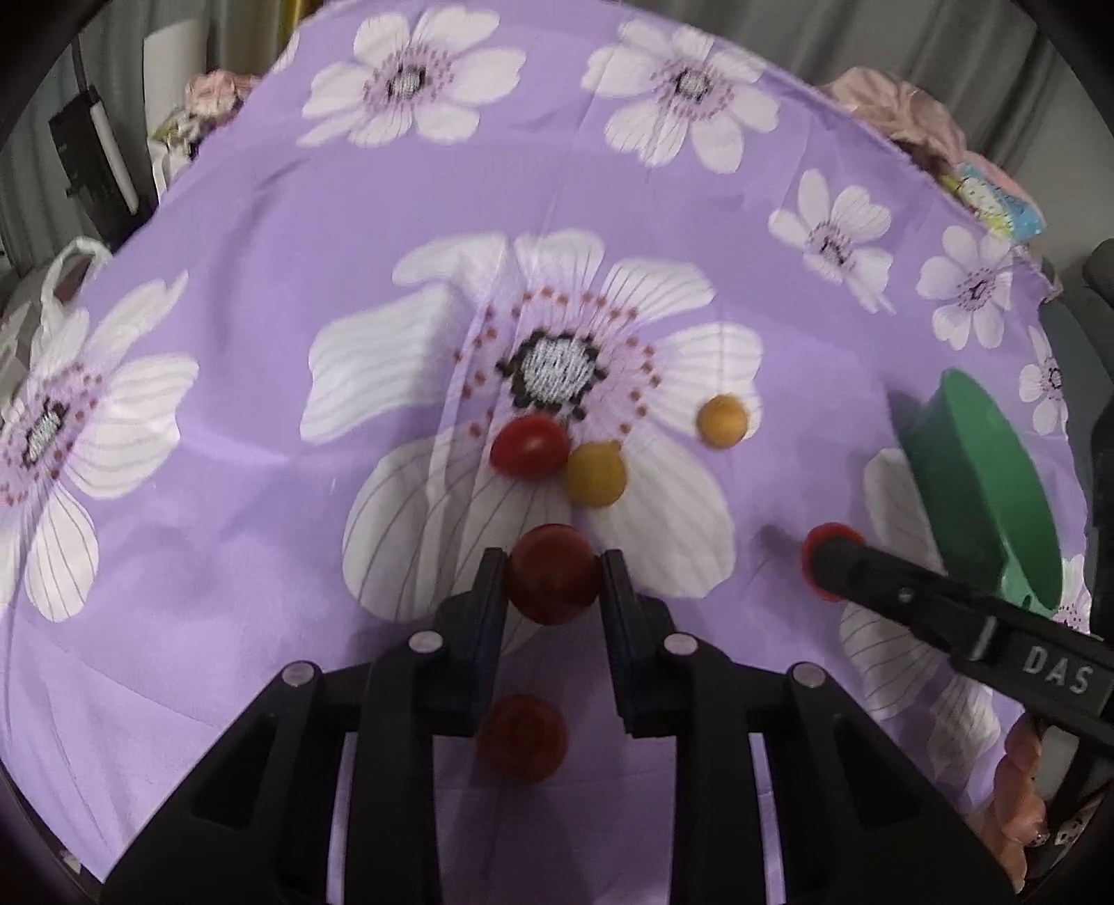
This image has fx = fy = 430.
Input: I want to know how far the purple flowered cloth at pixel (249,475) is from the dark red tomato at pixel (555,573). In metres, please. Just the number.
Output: 0.131
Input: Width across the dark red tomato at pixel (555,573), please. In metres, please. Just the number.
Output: 0.026
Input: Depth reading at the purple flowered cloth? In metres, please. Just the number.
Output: 0.140
